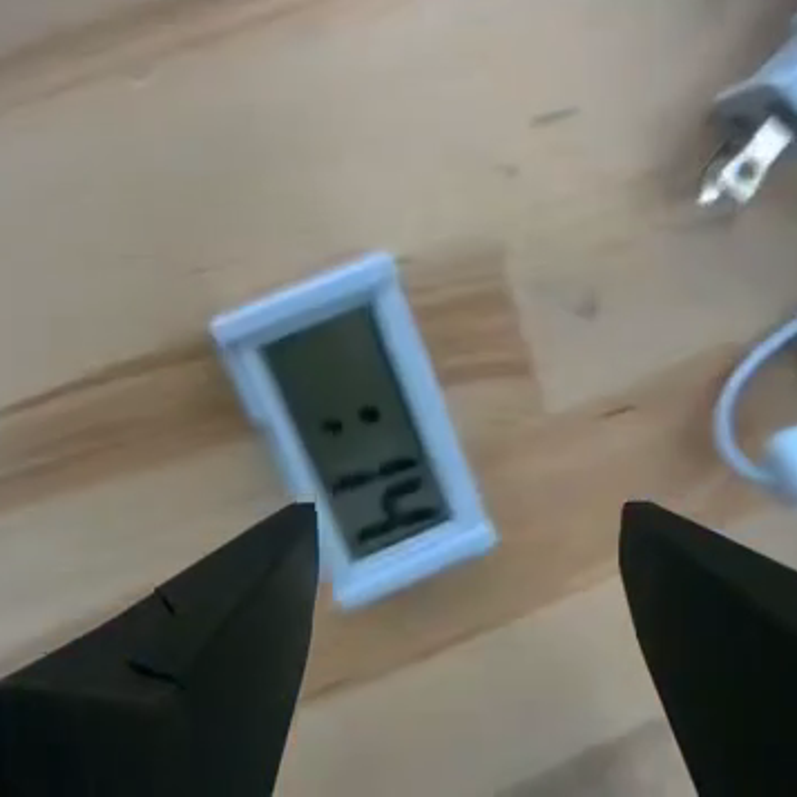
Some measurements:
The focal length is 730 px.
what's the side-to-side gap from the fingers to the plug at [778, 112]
right by 5.9 centimeters
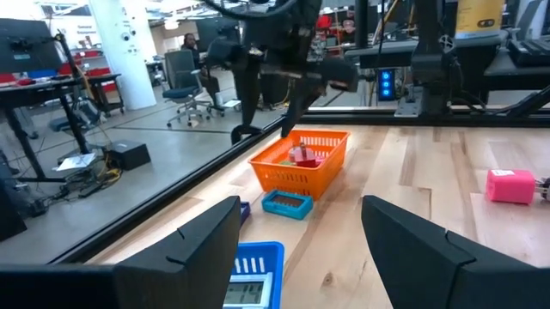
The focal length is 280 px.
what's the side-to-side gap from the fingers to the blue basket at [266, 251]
left by 2.0 centimeters
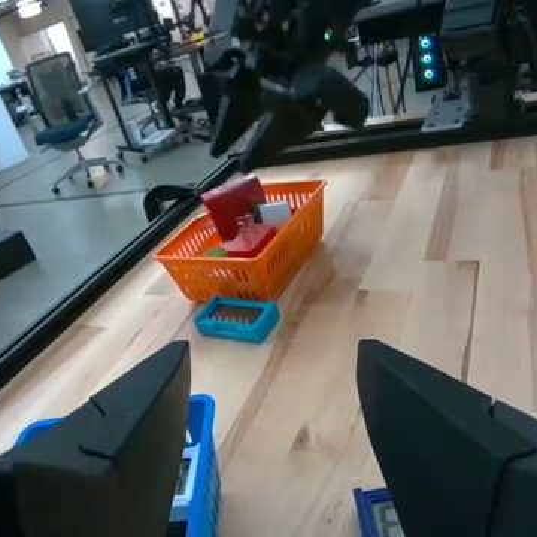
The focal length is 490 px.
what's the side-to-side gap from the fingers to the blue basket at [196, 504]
left by 2.6 centimeters
